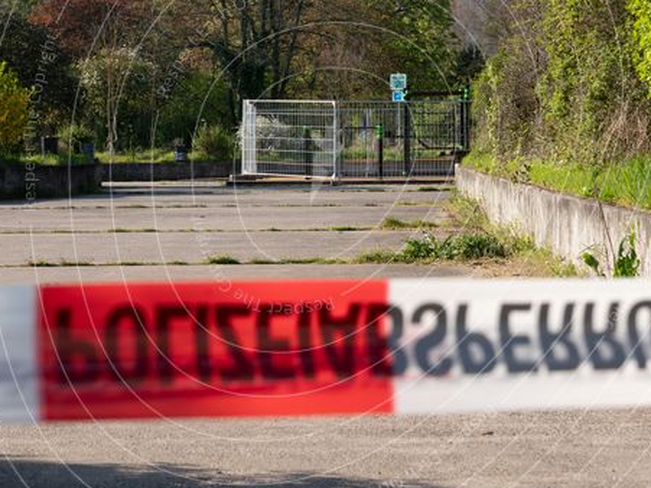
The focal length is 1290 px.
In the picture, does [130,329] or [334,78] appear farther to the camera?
[334,78]

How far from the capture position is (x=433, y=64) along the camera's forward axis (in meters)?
42.6

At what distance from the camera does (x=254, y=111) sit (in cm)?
3633

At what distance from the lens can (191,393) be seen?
6141mm

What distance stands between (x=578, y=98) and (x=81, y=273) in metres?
7.79

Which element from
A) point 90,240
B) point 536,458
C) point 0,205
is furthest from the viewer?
point 0,205

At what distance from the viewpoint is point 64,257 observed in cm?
1472

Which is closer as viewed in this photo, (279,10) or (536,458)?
(536,458)

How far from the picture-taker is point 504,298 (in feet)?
20.9

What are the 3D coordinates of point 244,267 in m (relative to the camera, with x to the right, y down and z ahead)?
(-0.86, 0.25, 13.71)

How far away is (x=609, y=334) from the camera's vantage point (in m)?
6.46

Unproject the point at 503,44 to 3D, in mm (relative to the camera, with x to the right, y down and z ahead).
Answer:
(3678, -4141, 26532)

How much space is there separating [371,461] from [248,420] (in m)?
0.85

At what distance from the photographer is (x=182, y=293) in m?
6.92

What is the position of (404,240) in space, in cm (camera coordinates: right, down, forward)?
(104, -5, 1687)

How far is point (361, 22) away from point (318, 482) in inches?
1291

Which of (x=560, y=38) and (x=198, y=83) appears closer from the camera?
(x=560, y=38)

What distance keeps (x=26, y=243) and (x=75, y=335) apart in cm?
1081

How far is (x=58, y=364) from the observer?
19.8 feet

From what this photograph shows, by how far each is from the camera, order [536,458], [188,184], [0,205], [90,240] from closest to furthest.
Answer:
[536,458]
[90,240]
[0,205]
[188,184]

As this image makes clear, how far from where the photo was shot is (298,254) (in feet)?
49.4

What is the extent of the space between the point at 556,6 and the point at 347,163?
18631 millimetres

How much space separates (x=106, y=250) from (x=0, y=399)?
984cm
